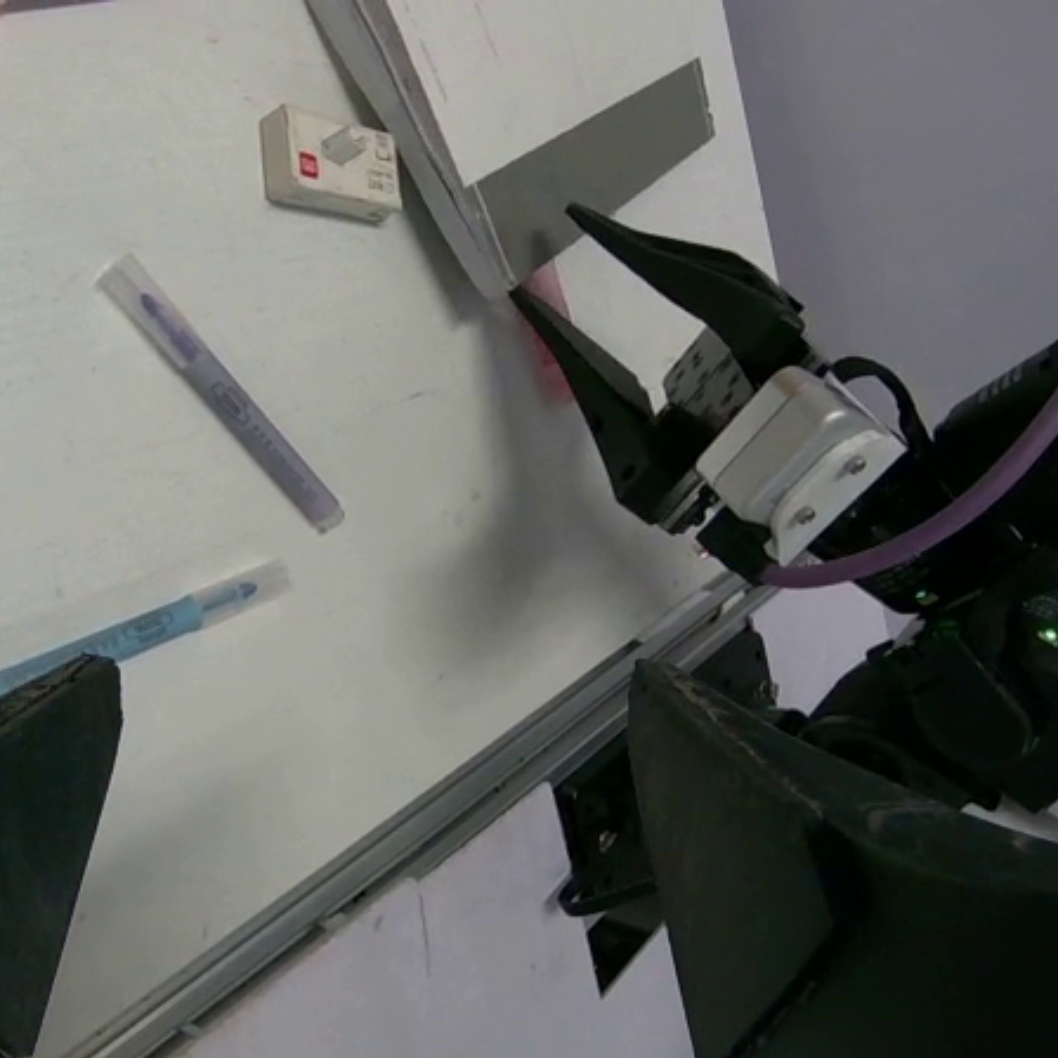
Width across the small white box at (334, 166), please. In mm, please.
32
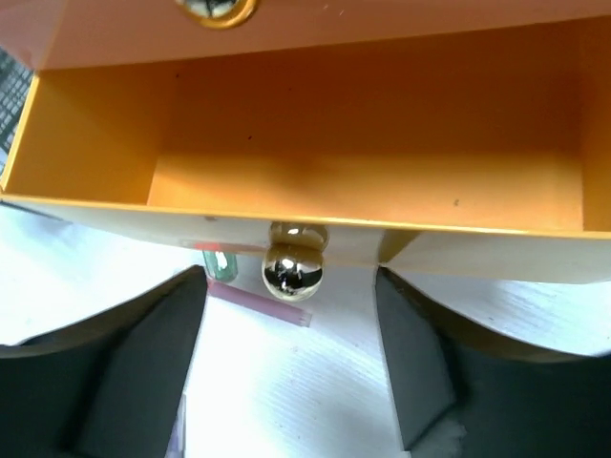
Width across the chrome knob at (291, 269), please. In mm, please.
21
